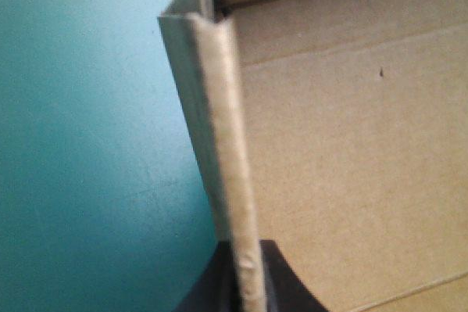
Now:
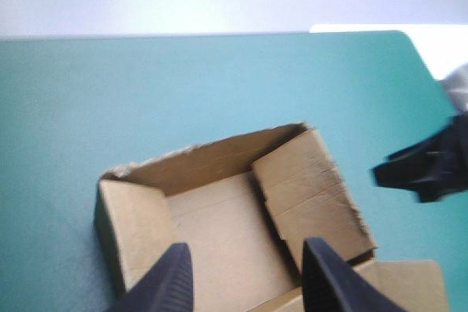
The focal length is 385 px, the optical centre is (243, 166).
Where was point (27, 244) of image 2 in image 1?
[56, 179]
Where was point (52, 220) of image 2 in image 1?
[85, 145]
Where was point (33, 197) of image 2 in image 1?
[56, 111]
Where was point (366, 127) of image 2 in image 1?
out of view
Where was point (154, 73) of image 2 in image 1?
out of view
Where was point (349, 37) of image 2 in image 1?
out of view
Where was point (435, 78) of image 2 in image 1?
out of view
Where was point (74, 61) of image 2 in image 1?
out of view
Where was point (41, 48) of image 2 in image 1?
out of view
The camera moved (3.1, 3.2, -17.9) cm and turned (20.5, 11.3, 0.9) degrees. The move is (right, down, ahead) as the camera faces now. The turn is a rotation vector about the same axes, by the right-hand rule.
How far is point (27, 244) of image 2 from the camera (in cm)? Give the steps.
Same point in image 1: (56, 179)
Lens distortion: small
Without the rotation = (56, 179) rotated by (-20.5, -11.3, -0.9) degrees = (-72, 342)
Disparity in x = -72 - 27 = -99 px
Pixels from centre = -72 - 243 = -315 px
Depth = (focal length × move right - pixels from centre × move ahead) / disparity = (385 × 3.1 - (-315) × (-17.9)) / (-99) = (1193.5 - 5638.5) / (-99) = -4445 / (-99) = 44.9 cm
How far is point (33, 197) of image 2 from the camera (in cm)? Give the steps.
Same point in image 1: (56, 111)
Lens distortion: small
Without the rotation = (56, 111) rotated by (-20.5, -11.3, -0.9) degrees = (-54, 257)
Disparity in x = -54 - 33 = -87 px
Pixels from centre = -54 - 243 = -297 px
Depth = (focal length × move right - pixels from centre × move ahead) / disparity = (385 × 3.1 - (-297) × (-17.9)) / (-87) = (1193.5 - 5316.3) / (-87) = -4122.8 / (-87) = 47.4 cm
